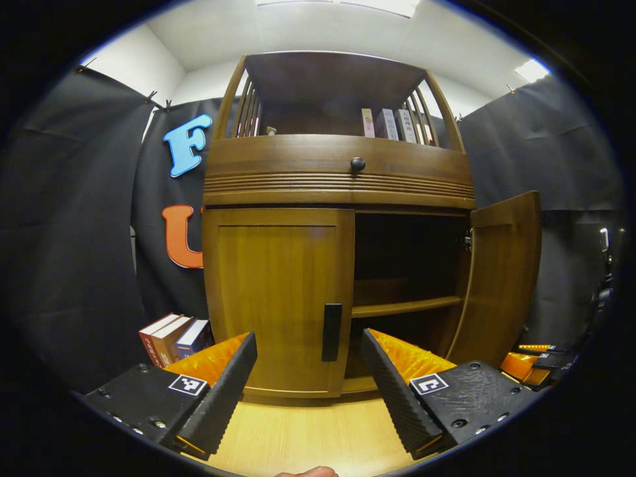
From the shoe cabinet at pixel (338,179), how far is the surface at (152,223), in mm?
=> 804 mm
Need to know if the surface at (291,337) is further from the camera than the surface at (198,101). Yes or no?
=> No
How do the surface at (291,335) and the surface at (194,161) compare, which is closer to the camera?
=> The surface at (291,335)
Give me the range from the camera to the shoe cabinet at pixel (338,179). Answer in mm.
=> 333 mm
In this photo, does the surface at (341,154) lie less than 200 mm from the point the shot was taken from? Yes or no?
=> No
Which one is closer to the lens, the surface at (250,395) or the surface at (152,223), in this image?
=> The surface at (250,395)
